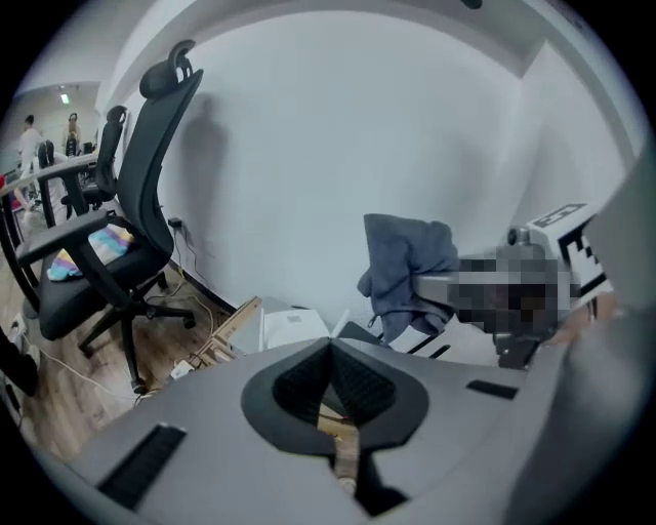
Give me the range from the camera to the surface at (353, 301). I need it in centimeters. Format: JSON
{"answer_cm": 50.5}
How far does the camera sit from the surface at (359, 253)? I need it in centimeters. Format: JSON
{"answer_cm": 43.3}
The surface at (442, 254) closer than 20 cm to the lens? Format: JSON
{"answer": true}
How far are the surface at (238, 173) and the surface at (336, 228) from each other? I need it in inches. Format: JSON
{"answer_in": 14.8}
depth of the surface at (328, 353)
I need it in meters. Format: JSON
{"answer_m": 0.100}
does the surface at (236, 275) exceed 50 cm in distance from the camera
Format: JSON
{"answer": true}
